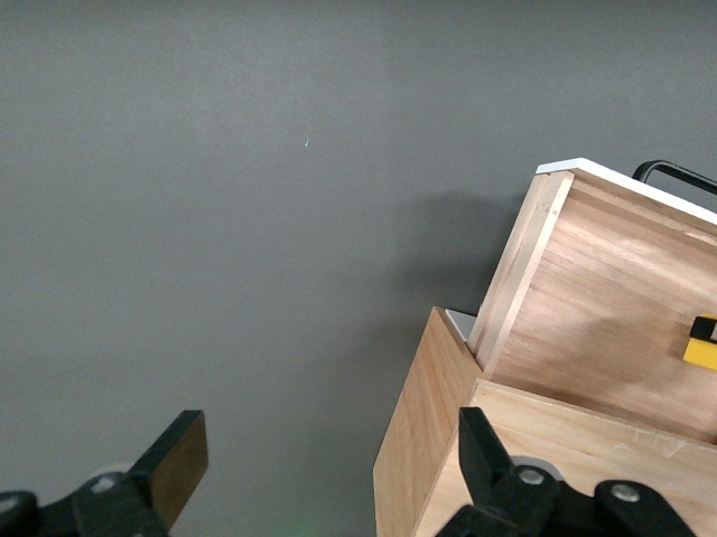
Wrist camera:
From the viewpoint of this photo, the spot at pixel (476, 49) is 19.1 inches away.
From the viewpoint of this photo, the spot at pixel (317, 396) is 23.0 inches away.
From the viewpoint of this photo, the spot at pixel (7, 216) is 20.5 inches away.
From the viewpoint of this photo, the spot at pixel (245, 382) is 22.8 inches away.
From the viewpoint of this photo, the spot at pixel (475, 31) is 18.9 inches away.
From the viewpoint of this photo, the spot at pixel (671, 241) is 16.7 inches away.
